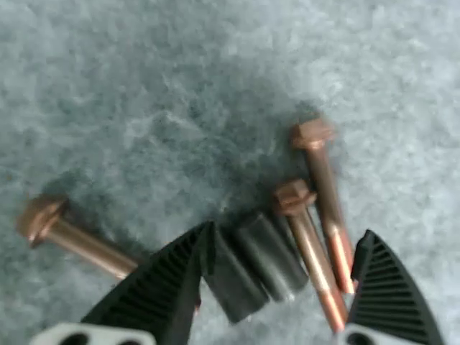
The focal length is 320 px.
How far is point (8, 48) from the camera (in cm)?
12.2
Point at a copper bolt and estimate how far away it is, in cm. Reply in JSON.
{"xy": [310, 136], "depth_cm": 12.4}
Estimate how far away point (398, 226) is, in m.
0.14
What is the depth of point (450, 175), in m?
0.15
